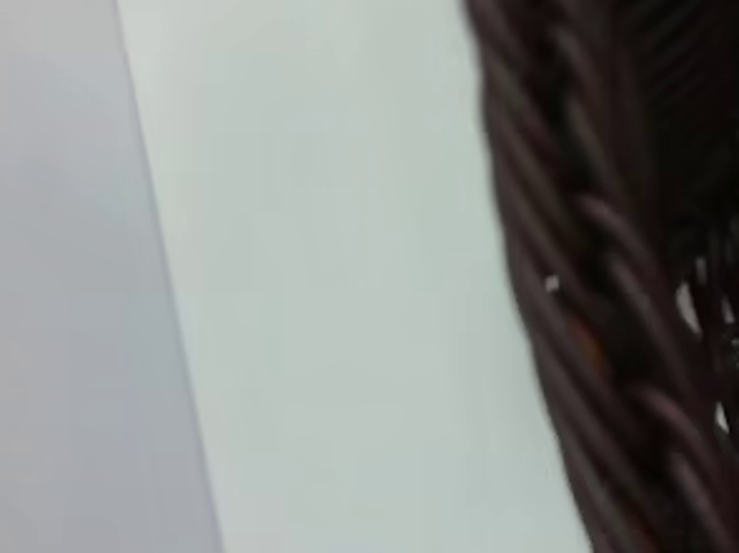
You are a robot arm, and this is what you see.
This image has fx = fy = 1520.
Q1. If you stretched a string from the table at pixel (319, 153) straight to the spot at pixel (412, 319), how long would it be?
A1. around 6.3 cm

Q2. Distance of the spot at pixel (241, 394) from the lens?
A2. around 46.2 cm

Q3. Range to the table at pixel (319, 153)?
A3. around 47.1 cm

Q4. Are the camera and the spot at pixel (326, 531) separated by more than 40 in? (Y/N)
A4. N

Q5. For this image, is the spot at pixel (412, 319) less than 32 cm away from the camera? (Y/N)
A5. N

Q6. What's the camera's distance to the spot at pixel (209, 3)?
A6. around 51.2 cm

